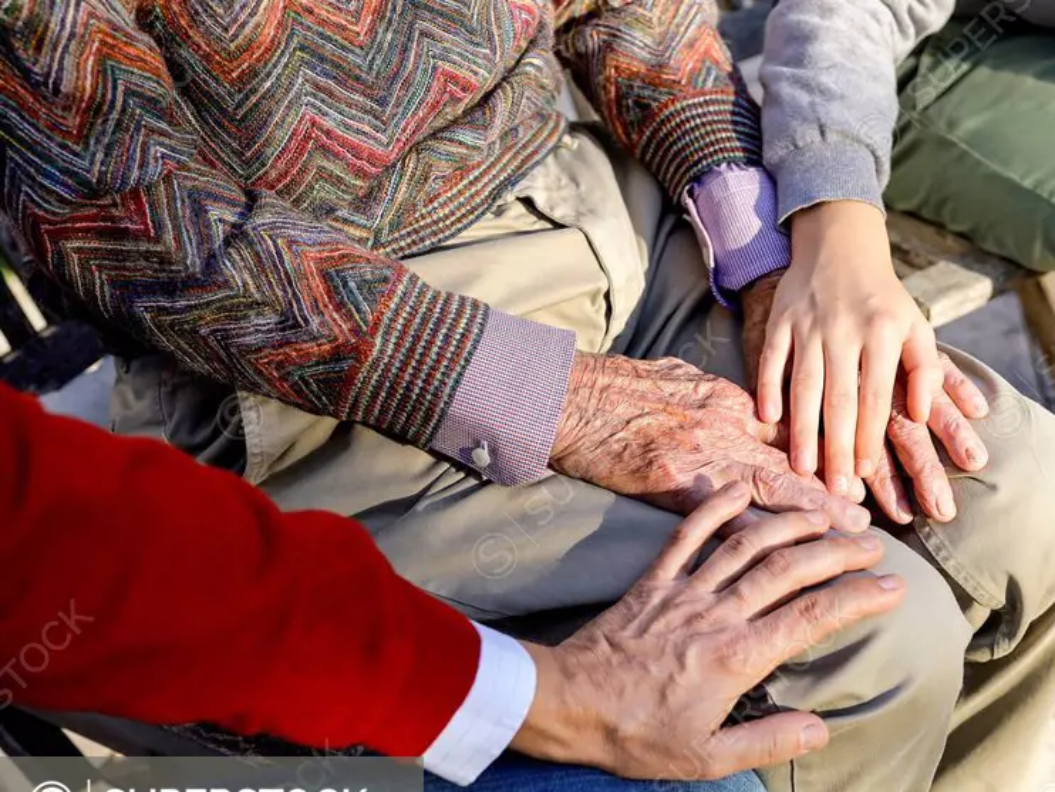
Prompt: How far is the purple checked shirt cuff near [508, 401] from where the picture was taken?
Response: About 918 millimeters.

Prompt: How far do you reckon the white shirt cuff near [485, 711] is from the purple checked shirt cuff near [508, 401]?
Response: About 170 millimeters.

